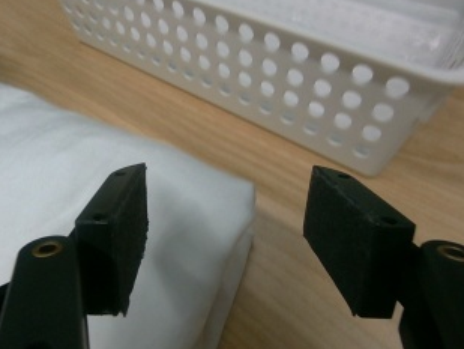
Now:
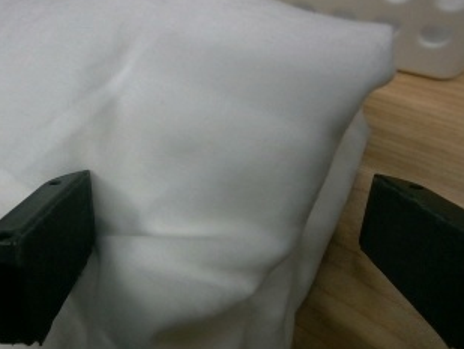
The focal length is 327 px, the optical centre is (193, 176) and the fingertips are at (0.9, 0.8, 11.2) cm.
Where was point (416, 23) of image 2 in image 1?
[352, 142]
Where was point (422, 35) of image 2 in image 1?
[356, 149]
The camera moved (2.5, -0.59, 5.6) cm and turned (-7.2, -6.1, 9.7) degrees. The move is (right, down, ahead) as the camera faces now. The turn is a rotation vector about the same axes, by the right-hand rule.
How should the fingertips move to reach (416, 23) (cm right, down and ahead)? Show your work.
In image 1: (352, 142)
Lens distortion: small
Without the rotation = (352, 142) rotated by (7.2, 6.1, -9.7) degrees = (390, 64)
Disparity in y = 64 - 23 = 41 px
Pixels from centre = 64 - 176 = -112 px
Depth = (focal length * move down - pixels from centre * move ahead) / disparity = (327 * (-0.59) - (-112) * 5.6) / 41 = (-192.93 - (-627.2)) / 41 = 434.27 / 41 = 10.6 cm
Right of the camera = (x - centre x) * depth / focal length = (416 - 193) * 10.6 / 327 = 7.2 cm
Down from the camera = (y - centre y) * depth / focal length = (23 - 176) * 10.6 / 327 = -5.0 cm
Offset = (right, down, depth) - fingertips = (7.2, -5.0, 10.6) - (0.9, 0.8, 11.2) = (6.3, -5.8, -0.6) cm
Is that point where the fingertips would close? no
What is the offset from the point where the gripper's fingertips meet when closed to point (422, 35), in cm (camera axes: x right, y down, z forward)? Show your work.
In image 1: (356, 149)
Lens distortion: small
Without the rotation = (356, 149) rotated by (7.2, 6.1, -9.7) degrees = (395, 71)
Disparity in y = 71 - 35 = 36 px
Pixels from centre = 71 - 176 = -105 px
Depth = (focal length * move down - pixels from centre * move ahead) / disparity = (327 * (-0.59) - (-105) * 5.6) / 36 = (-192.93 - (-588)) / 36 = 395.07 / 36 = 11.0 cm
Right of the camera = (x - centre x) * depth / focal length = (422 - 193) * 11.0 / 327 = 7.7 cm
Down from the camera = (y - centre y) * depth / focal length = (35 - 176) * 11.0 / 327 = -4.7 cm
Offset = (right, down, depth) - fingertips = (7.7, -4.7, 11.0) - (0.9, 0.8, 11.2) = (6.8, -5.5, -0.2) cm
Is that point where the fingertips would close? no
